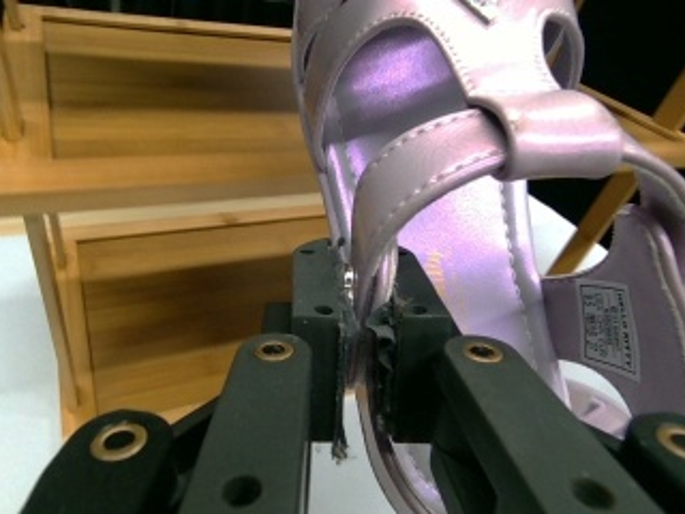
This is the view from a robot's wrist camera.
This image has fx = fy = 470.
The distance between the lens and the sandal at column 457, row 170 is 3.0 inches.
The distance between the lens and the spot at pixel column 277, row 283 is 16.4 inches.
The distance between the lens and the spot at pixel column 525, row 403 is 2.5 inches.
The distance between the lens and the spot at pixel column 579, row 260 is 18.6 inches.
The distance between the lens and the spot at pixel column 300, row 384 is 2.6 inches.
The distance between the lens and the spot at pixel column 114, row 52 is 10.4 inches.
